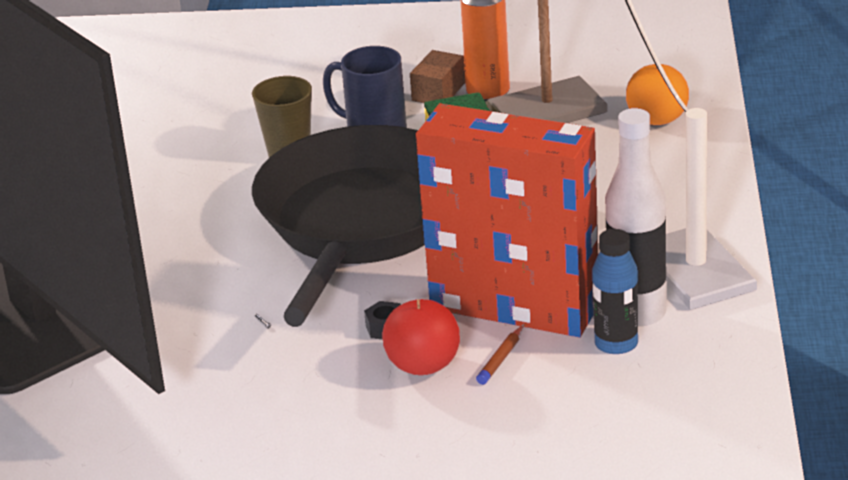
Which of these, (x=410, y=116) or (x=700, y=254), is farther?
(x=410, y=116)

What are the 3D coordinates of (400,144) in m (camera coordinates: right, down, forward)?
(-0.027, -0.109, 2.540)

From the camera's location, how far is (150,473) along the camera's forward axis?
2.124 m

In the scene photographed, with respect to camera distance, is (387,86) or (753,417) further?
(387,86)

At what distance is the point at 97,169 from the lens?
2009mm

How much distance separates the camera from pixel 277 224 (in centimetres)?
238.9

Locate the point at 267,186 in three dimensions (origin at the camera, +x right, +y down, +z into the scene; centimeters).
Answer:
(-17.4, -6.0, 248.3)

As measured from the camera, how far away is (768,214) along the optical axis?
11.883ft

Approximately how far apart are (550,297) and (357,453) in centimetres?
26.7

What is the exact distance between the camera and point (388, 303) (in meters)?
2.296

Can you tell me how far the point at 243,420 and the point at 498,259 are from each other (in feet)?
0.995

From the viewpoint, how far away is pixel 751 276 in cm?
230.3

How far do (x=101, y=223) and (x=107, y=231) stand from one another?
1.0 cm

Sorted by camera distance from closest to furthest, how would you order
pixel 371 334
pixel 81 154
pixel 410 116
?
pixel 81 154 → pixel 371 334 → pixel 410 116

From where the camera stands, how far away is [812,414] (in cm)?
318.7

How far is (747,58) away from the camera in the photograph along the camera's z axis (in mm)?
4050

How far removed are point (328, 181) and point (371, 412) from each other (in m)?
0.427

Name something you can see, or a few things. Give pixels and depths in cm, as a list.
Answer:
- cup [283,110]: 252.0 cm
- bottle [640,213]: 219.2 cm
